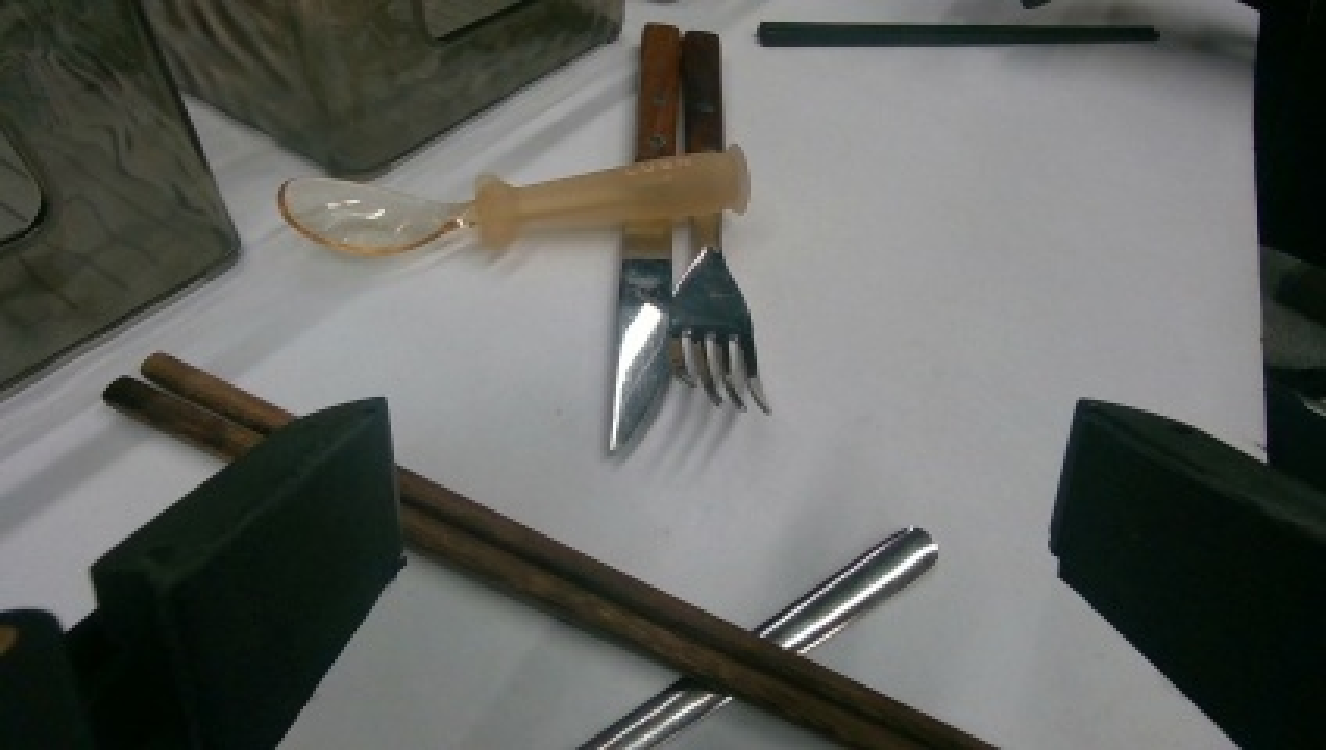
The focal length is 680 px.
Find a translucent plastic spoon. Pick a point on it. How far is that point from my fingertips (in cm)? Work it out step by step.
Where the fingertips would meet: at (721, 420), depth ≈ 11.4 cm
Translucent plastic spoon: at (367, 220), depth ≈ 19.5 cm
Ahead = object depth - fingertip depth = 19.5 - 11.4 = 8.1 cm
Right of the fingertips ≈ -9.5 cm
Down from the fingertips ≈ -5.2 cm
Total distance = √(ahead² + right² + down²) = √(8.1² + (-9.5)² + (-5.2)²) = 13.5 cm
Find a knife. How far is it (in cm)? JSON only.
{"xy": [645, 235], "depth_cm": 20.1}
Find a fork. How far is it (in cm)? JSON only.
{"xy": [711, 314], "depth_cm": 18.7}
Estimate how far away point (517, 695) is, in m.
0.12
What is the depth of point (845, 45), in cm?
31.7
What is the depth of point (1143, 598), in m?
0.07
